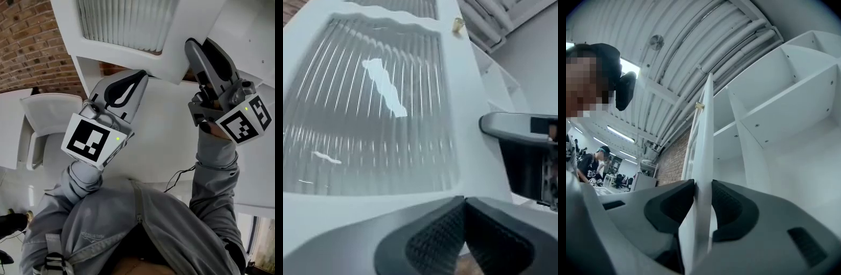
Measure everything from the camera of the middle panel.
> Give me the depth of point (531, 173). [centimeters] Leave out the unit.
16.9
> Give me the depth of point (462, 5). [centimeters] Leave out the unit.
90.2
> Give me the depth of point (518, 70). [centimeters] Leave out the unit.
117.7
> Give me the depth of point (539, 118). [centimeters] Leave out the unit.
13.1
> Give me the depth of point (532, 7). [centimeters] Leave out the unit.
95.4
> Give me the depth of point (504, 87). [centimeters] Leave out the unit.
62.2
